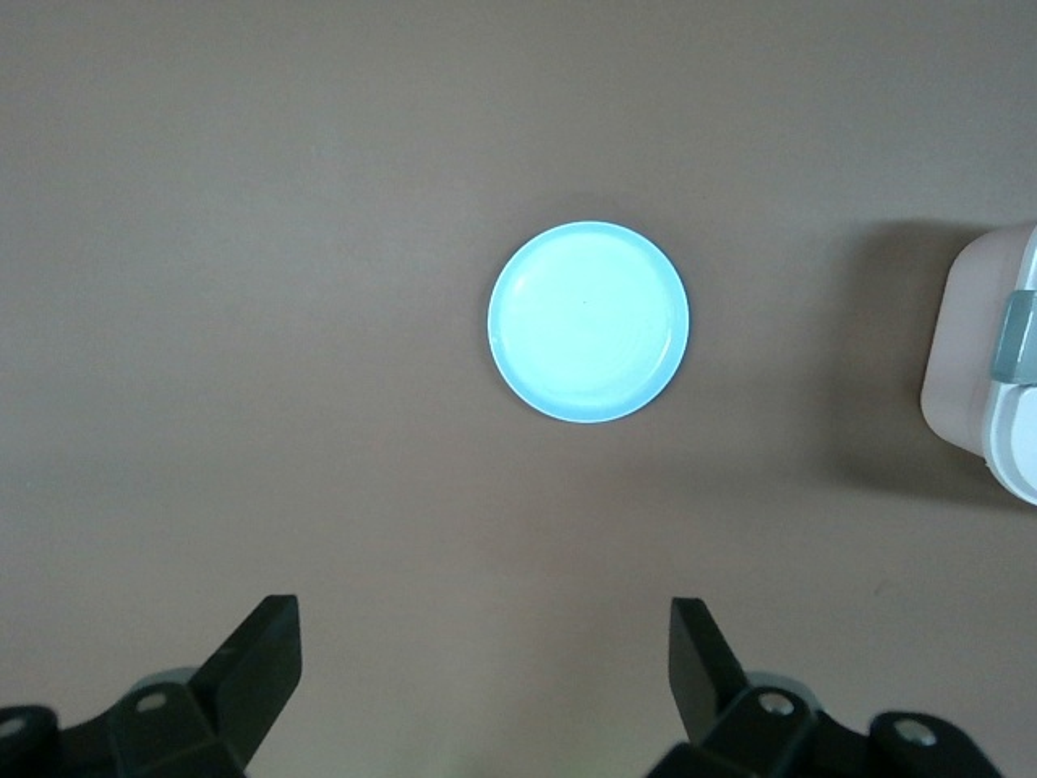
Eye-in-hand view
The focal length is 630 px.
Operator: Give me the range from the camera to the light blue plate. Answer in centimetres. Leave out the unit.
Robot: 59.6
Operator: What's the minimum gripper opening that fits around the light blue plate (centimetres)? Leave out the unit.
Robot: 18.6
